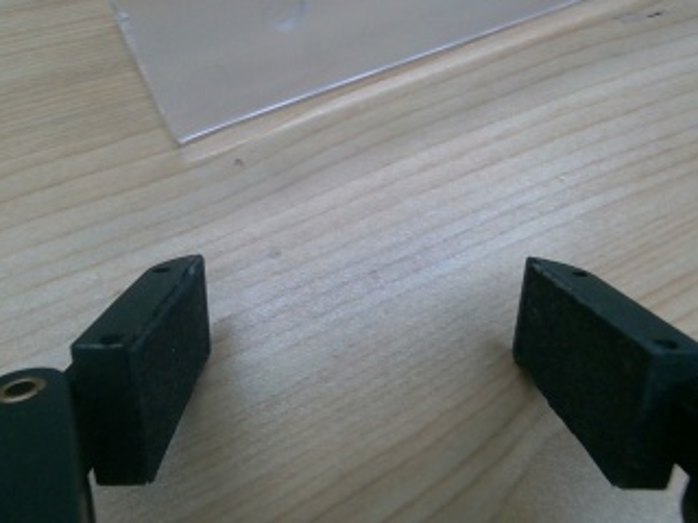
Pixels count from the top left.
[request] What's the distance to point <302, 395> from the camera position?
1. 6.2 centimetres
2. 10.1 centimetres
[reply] 2. 10.1 centimetres
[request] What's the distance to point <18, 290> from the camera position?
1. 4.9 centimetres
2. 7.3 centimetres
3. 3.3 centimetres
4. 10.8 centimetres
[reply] 4. 10.8 centimetres
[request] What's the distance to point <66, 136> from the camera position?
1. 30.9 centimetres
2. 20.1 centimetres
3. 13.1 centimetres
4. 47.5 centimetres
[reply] 3. 13.1 centimetres
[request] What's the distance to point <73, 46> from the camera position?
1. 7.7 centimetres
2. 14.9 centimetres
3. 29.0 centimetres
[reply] 2. 14.9 centimetres
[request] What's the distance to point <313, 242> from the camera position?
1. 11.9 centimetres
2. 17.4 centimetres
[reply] 1. 11.9 centimetres
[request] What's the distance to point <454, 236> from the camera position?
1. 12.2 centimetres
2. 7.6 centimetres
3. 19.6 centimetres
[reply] 1. 12.2 centimetres
